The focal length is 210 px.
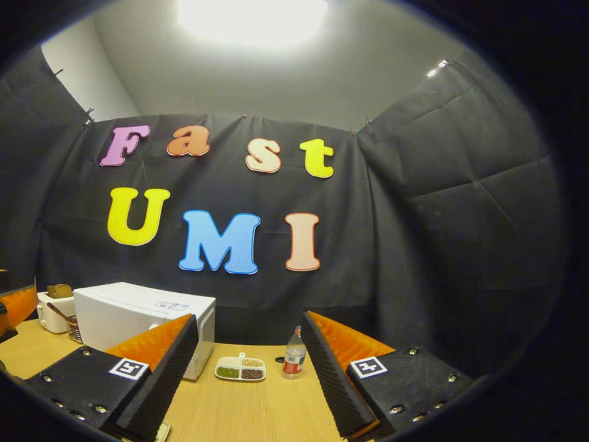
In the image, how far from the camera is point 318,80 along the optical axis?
1824 mm

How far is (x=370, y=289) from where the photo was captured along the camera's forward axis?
0.92 m

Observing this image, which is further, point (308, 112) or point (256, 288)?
point (308, 112)

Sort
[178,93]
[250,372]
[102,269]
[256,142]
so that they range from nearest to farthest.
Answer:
[250,372] < [102,269] < [256,142] < [178,93]

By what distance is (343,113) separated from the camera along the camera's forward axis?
229.8 cm

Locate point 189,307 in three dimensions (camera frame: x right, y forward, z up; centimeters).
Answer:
(-28.7, 48.9, -28.2)

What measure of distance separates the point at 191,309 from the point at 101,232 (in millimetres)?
720

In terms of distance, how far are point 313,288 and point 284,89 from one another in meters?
2.30

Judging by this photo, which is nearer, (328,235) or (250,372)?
(250,372)

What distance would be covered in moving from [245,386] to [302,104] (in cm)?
276.7

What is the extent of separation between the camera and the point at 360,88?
188.1 centimetres

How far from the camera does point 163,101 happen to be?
1.85m

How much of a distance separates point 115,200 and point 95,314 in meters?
0.69

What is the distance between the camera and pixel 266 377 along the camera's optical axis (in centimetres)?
45.9

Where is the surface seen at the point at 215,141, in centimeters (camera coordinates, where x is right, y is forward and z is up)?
(-40.0, 99.1, 49.2)

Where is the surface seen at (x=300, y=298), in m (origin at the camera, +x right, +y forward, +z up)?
(0.039, 0.881, -0.390)

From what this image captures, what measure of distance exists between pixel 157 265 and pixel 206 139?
78.2 centimetres

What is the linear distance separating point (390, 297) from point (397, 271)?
13.2 centimetres

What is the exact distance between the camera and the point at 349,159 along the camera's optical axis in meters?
1.16

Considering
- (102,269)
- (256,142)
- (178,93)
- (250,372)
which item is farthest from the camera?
(178,93)

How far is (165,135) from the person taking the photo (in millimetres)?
922

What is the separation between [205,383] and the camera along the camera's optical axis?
1.192 ft

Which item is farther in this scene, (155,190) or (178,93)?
(178,93)
